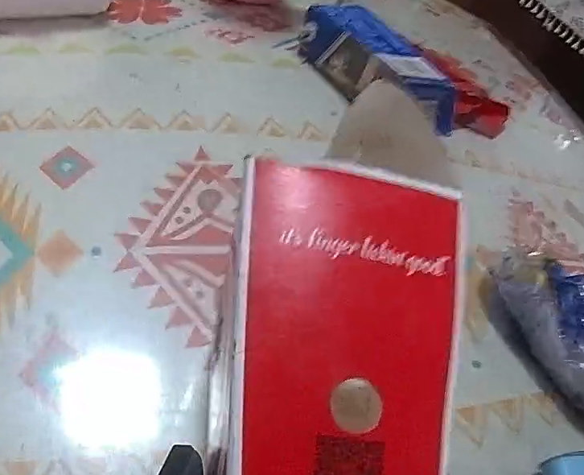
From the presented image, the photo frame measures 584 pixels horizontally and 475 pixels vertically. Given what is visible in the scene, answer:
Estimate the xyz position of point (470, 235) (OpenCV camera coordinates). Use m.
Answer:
(0.087, -0.003, 0.232)

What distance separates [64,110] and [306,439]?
0.628 feet

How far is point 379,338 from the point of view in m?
0.080

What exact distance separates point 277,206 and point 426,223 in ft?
0.089

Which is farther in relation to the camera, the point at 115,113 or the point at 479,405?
the point at 115,113

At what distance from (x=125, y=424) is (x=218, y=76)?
0.629ft

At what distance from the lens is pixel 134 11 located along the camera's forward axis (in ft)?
0.946

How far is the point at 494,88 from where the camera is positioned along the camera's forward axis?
39.3 centimetres

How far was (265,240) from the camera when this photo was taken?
0.083 m

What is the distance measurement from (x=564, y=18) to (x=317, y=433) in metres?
1.456

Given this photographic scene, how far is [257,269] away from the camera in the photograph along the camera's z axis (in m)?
0.081

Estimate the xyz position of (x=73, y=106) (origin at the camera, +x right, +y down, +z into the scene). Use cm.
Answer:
(-10.0, -6.4, 20.8)

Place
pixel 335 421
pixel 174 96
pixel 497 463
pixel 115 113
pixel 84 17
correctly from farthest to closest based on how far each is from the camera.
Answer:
pixel 84 17 > pixel 174 96 > pixel 115 113 > pixel 497 463 > pixel 335 421

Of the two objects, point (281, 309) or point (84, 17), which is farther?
point (84, 17)

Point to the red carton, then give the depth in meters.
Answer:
(343, 349), 0.079 meters

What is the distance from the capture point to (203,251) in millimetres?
174

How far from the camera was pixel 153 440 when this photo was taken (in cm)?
12.4

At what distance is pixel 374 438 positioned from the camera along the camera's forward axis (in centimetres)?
7.7
